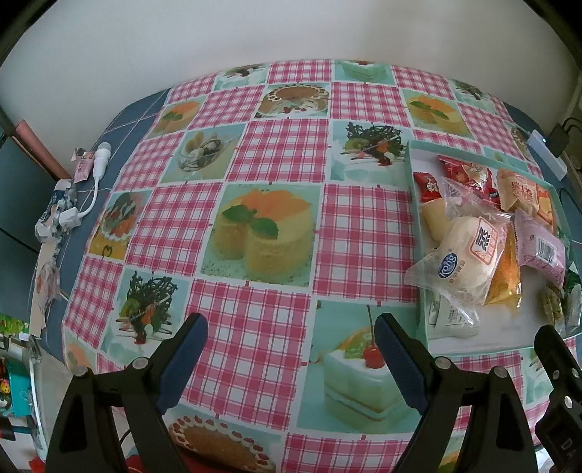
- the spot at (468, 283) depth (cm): 13
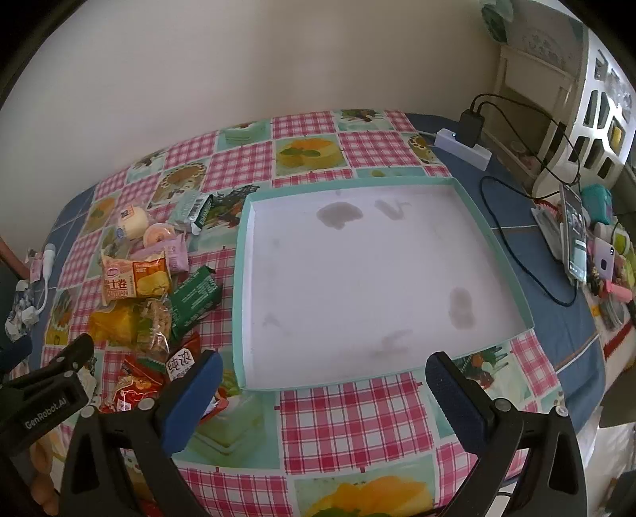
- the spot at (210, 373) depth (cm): 9
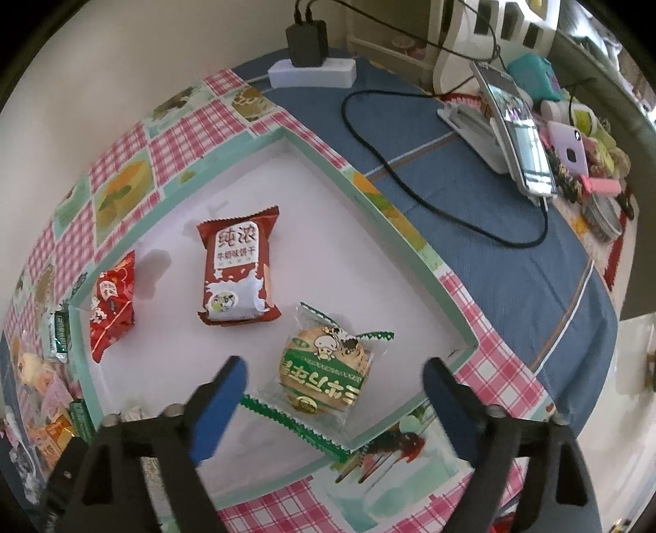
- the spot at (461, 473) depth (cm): 12
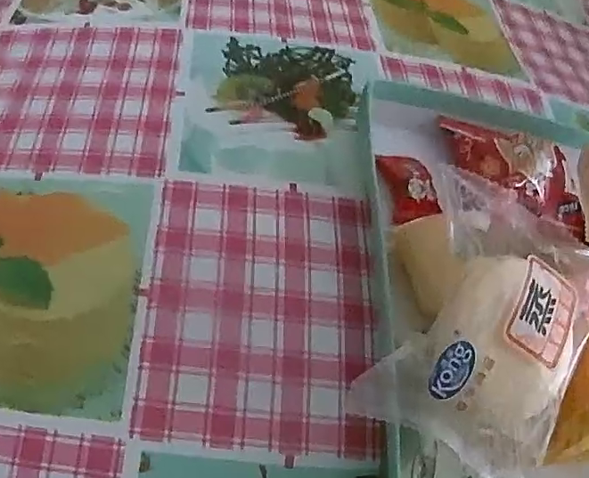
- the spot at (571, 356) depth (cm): 17
